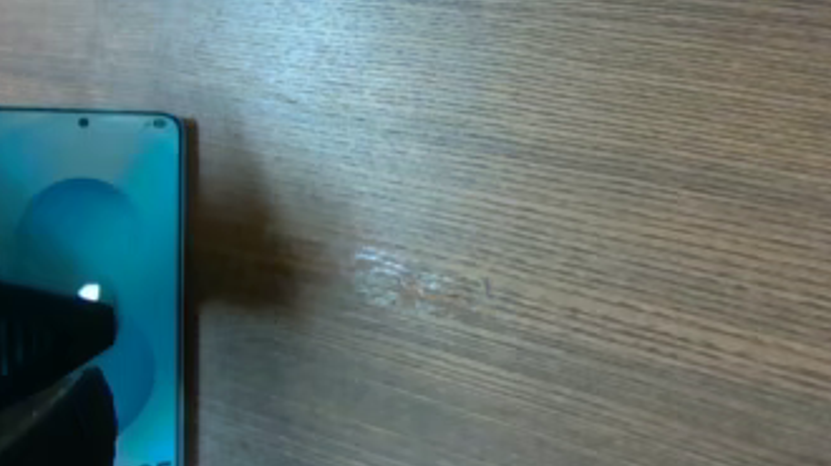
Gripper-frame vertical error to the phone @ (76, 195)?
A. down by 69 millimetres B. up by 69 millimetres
A
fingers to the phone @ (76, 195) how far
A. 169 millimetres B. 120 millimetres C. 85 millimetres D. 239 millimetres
D
